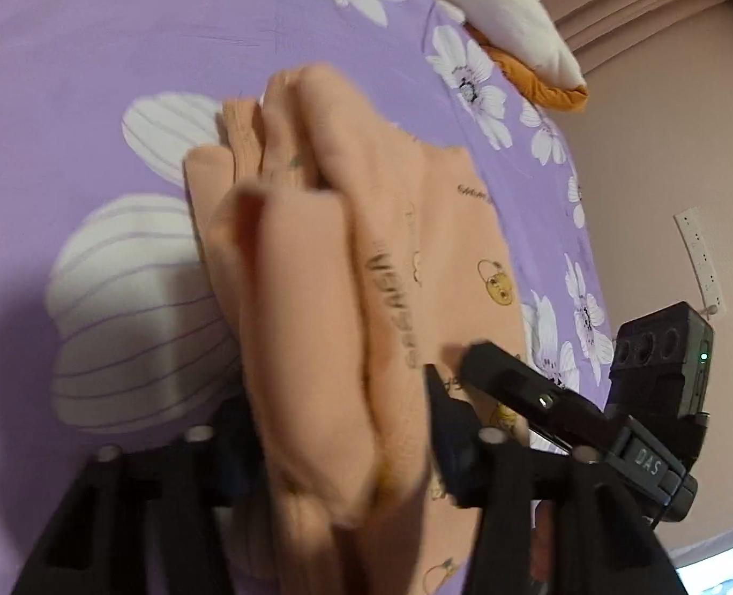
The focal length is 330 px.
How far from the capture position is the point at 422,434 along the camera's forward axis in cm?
8.4

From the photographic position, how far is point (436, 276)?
0.146m

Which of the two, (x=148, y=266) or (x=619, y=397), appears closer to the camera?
(x=148, y=266)

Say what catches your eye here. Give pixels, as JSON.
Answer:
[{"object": "pink wall", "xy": [672, 154]}, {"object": "purple flowered bedsheet", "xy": [82, 36]}, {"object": "small peach garment", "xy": [328, 272]}]

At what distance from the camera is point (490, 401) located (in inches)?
5.21

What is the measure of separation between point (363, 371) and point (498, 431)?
4.1 cm

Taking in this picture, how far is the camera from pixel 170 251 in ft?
0.326

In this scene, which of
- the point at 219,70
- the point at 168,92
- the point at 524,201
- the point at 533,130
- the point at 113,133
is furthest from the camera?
the point at 533,130

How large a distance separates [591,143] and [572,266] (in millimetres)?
1055

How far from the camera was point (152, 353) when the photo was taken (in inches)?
3.37

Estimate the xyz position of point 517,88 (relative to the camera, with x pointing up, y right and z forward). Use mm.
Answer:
(453, 337, 557)

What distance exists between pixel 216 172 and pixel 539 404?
0.153 metres

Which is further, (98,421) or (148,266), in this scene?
(148,266)

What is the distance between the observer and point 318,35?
227 mm

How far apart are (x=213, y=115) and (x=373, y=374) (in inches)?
5.50

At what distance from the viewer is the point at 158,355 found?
87mm

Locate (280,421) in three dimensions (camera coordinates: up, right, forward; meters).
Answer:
(-0.030, -0.021, 0.074)

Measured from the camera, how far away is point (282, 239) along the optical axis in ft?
0.242
